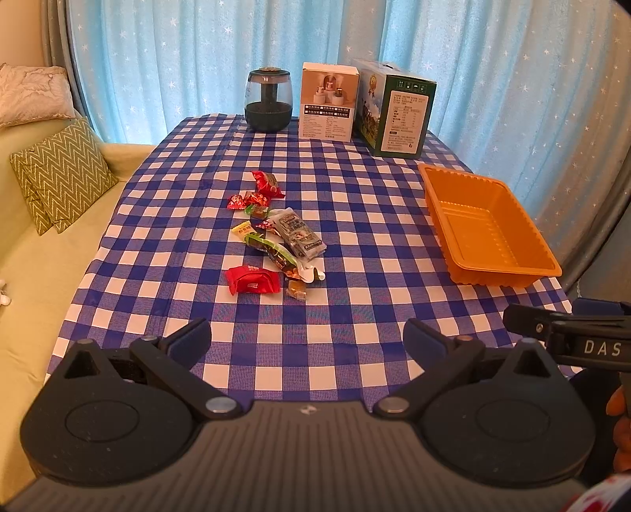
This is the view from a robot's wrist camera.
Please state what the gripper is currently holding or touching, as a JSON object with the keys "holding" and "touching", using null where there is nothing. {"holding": null, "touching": null}
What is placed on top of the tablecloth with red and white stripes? The tablecloth is blue and white checked, not red striped.
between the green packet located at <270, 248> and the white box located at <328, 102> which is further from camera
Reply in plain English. Between the green packet located at <270, 248> and the white box located at <328, 102>, the one lying at greater depth is the white box.
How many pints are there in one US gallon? Eight pints
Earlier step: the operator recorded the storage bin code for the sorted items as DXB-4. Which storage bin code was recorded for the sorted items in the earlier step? DXB-4
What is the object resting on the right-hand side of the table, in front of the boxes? An empty orange plastic tray
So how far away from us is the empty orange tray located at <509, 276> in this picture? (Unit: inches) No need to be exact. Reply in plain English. The depth of the empty orange tray located at <509, 276> is 14 inches.
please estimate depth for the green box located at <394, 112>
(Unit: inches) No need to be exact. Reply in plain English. By my estimate, the green box located at <394, 112> is 23 inches from the camera.
